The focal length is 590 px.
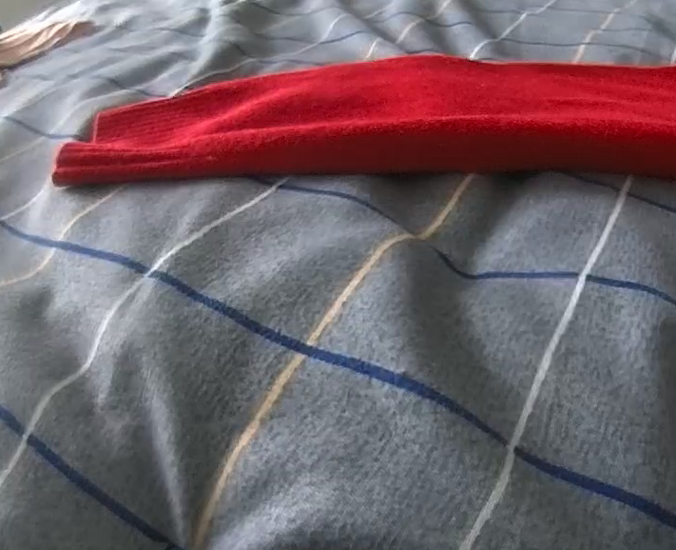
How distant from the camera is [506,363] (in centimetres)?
11.3

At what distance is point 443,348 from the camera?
0.117 metres

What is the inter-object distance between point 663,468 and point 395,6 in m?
0.338

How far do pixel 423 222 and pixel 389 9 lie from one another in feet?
0.819

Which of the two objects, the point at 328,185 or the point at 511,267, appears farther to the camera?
the point at 328,185

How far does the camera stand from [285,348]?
12.1 cm

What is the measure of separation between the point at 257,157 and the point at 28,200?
0.297 feet

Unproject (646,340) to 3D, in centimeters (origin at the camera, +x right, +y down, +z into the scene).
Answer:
(6.5, 1.2, 11.3)

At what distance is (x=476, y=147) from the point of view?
0.168 metres

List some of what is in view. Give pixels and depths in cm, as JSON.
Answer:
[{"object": "grey checked quilt", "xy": [410, 362], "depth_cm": 11.5}]

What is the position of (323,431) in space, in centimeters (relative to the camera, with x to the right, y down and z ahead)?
(-0.3, 2.8, 10.5)

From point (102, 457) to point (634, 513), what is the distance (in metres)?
0.099

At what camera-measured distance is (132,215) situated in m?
0.168

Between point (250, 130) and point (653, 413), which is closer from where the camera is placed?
point (653, 413)

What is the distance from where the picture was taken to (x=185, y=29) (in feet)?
1.217

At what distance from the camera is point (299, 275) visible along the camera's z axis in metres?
0.138

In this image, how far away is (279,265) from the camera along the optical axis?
0.142 m

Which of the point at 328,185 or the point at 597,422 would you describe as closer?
the point at 597,422
